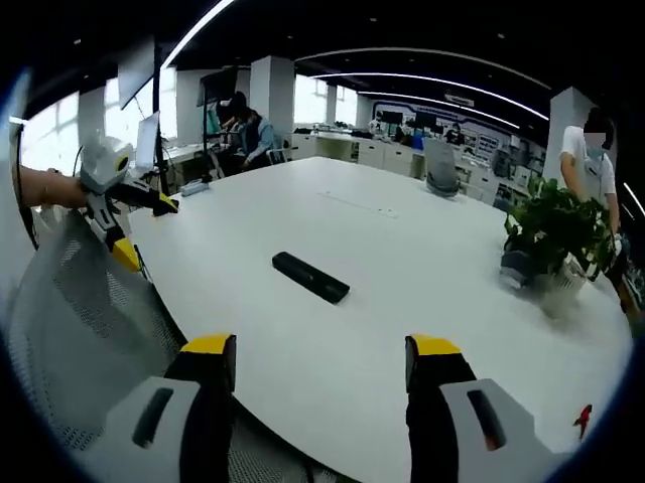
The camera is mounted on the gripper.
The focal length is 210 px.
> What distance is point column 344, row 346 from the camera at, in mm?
253 millimetres
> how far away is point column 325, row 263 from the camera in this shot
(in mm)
401 millimetres
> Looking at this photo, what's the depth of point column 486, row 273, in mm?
381 millimetres
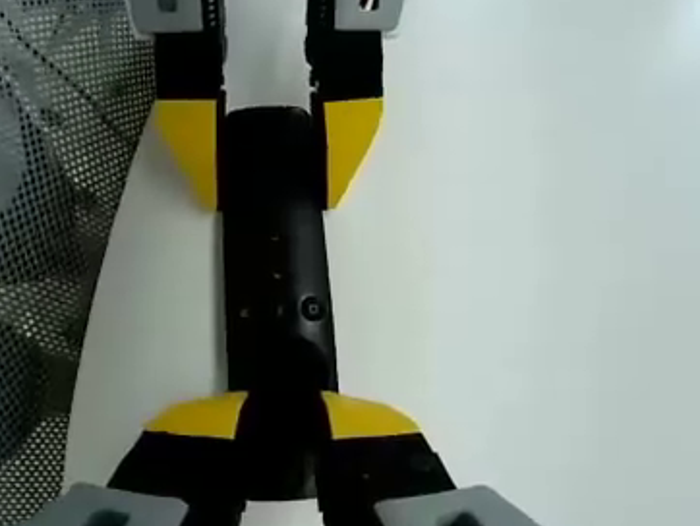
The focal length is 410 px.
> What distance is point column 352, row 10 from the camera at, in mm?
109 millimetres
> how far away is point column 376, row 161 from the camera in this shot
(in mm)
173 millimetres
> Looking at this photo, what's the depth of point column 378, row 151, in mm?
175 millimetres
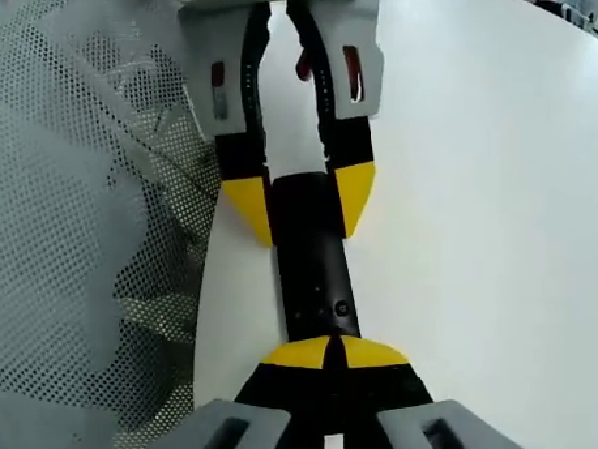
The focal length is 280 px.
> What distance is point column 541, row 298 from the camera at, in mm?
125 millimetres
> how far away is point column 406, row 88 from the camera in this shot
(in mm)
209 millimetres
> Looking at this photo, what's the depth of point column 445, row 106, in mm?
196 millimetres
